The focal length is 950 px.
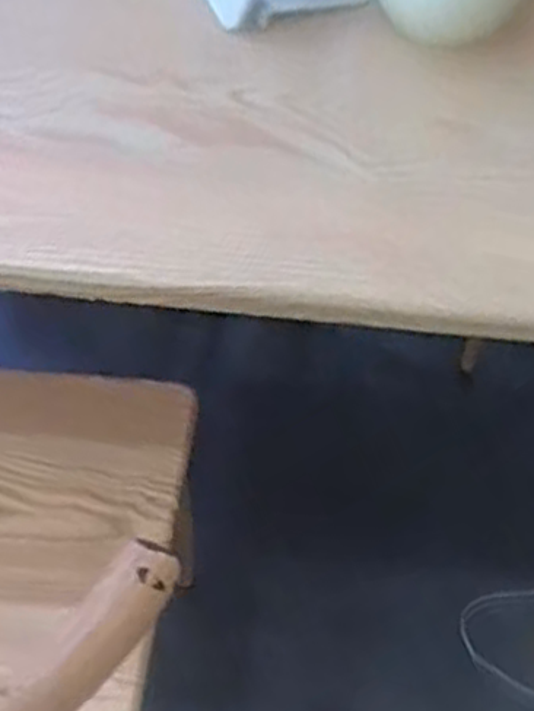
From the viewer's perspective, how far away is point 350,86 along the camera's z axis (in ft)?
2.26

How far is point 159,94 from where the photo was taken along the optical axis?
0.67 m

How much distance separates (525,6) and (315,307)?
0.31 m

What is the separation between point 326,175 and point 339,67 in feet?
0.35

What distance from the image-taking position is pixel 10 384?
0.94m

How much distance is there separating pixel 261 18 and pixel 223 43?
3.2cm

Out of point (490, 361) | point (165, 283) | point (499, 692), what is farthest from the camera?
point (490, 361)

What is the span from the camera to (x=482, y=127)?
26.33 inches

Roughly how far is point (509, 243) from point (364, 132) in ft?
0.43

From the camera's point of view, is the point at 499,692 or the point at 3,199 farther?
the point at 499,692

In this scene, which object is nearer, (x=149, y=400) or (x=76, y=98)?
(x=76, y=98)

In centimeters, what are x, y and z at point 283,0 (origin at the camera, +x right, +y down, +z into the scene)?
(1.2, -24.5, 70.5)

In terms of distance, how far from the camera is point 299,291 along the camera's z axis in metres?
0.59

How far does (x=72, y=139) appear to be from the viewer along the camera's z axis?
2.132 ft

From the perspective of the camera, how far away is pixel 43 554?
0.82m

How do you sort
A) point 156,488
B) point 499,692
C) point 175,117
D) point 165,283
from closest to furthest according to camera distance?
point 165,283 < point 175,117 < point 156,488 < point 499,692

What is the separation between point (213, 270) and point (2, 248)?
135mm

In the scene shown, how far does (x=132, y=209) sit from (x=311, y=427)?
0.89 metres

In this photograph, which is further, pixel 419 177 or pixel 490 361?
pixel 490 361

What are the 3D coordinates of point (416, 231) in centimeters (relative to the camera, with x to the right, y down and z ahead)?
(9.5, -7.7, 61.4)

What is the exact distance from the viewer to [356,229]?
2.001 ft

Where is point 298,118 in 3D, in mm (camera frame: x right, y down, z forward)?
(22, -158, 673)

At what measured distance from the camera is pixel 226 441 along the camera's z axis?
4.754 ft
